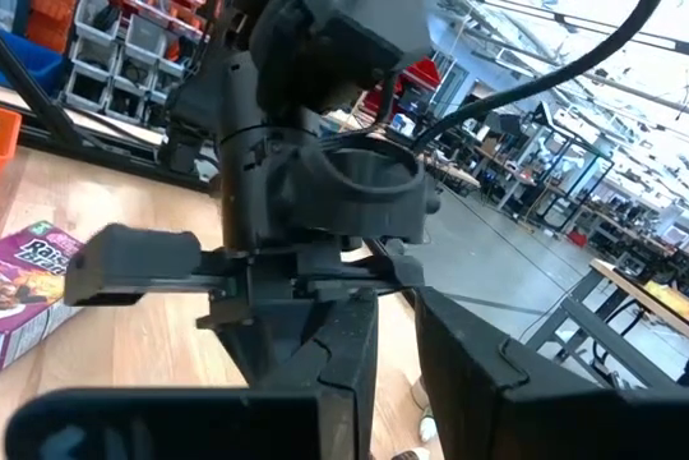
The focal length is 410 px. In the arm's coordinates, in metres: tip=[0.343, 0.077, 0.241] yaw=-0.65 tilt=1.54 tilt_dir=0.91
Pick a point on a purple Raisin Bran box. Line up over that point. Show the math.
Purple Raisin Bran box: pixel (4, 308)
Going straight down, the gripper lands: below the image
Error right in the image: about -0.181 m
Error up in the image: about 0.141 m
Image right, in the arm's axes = (cos(yaw), sin(yaw)) = (cos(-0.65), sin(-0.65)) = (0.796, -0.605)
Image up, in the arm's axes = (-sin(yaw), cos(yaw)) = (0.605, 0.796)
Move = error right * image right + error up * image up = -0.181 * (0.796, -0.605) + 0.141 * (0.605, 0.796) = (-0.059, 0.222) m
Target = tip + move = (0.343, 0.077) + (-0.059, 0.222) = (0.284, 0.299) m
Length of the move = sqrt((-0.059)^2 + 0.222^2) = 0.230 m
Lined up already (within 0.02 m)? 0.230 >= 0.02, so no
